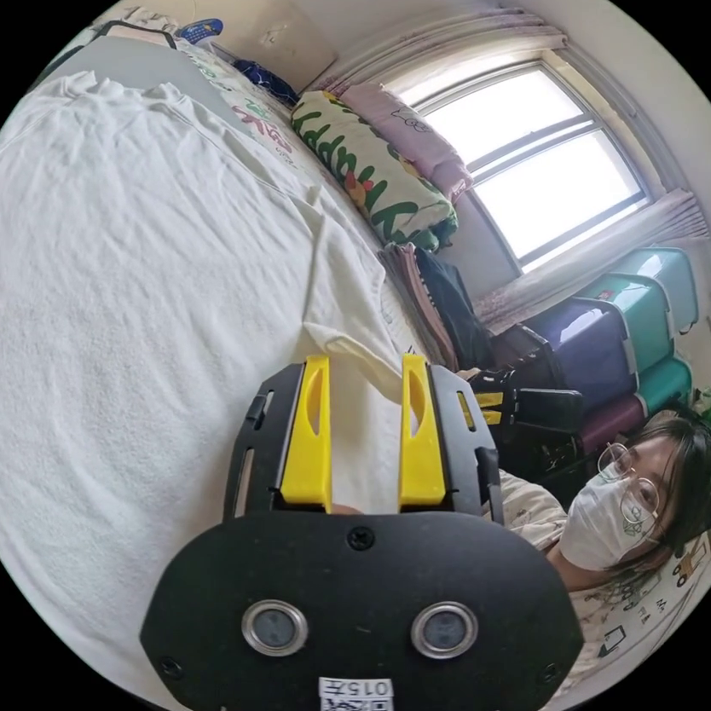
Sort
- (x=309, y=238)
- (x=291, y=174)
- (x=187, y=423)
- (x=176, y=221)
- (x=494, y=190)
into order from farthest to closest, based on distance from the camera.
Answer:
1. (x=494, y=190)
2. (x=291, y=174)
3. (x=309, y=238)
4. (x=176, y=221)
5. (x=187, y=423)

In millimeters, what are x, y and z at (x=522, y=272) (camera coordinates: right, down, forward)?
(1279, -640, 1497)

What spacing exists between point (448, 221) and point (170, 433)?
4.776ft

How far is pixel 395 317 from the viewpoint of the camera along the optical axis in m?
0.682

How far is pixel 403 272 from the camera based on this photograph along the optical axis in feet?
2.875

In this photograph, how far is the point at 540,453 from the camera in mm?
1044

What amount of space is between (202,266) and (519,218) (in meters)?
2.389

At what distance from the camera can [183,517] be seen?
9.0 centimetres

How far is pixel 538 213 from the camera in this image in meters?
1.488

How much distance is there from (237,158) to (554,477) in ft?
6.292

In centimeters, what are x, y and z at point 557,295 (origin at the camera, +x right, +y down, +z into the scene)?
(139.7, -41.6, 126.2)

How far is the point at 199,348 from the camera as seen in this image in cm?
14.3

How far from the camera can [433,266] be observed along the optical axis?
82.1cm

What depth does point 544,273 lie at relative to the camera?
4.202 feet

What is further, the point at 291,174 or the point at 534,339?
the point at 534,339

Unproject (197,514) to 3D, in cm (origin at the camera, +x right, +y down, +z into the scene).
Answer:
(-8.7, 8.6, 9.7)

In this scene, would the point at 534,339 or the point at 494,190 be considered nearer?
the point at 534,339

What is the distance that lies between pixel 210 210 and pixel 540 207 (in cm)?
246.1

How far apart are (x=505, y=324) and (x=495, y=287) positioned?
0.371 meters

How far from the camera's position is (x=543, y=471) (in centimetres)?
104.2

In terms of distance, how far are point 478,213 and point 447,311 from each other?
1309 mm

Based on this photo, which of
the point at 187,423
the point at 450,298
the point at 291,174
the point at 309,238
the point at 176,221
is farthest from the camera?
the point at 450,298

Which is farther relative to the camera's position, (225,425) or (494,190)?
(494,190)
